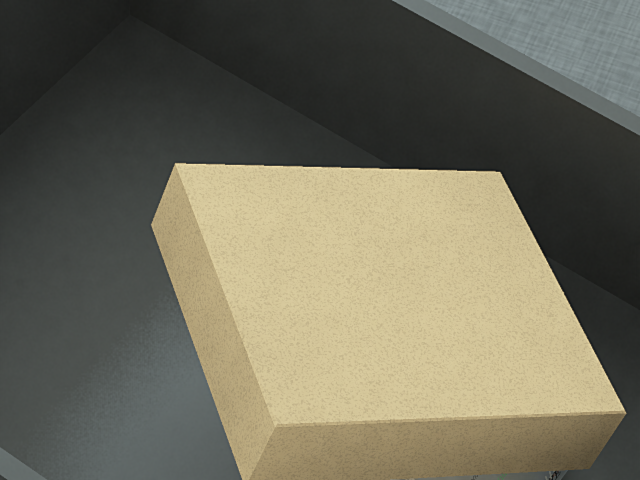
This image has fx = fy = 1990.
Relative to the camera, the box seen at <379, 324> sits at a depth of 0.784 meters.
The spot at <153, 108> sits 1.014 meters from the camera.
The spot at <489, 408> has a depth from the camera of 0.771 meters.
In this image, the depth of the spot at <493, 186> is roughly 0.873 meters.
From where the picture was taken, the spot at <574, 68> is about 1.041 meters away.
